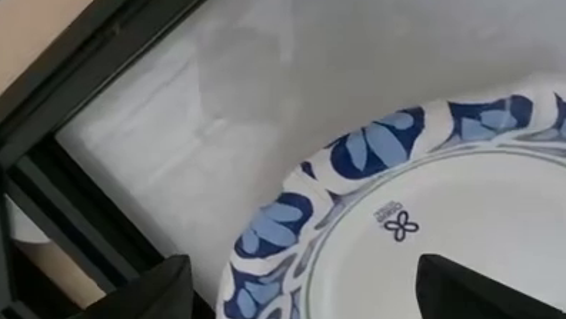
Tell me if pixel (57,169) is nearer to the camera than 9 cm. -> No.
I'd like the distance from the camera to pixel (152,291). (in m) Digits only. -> 0.082
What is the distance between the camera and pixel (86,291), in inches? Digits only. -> 7.7
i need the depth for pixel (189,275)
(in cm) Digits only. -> 10.2
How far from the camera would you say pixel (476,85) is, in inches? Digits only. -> 6.1
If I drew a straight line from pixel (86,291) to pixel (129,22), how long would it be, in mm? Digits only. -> 118
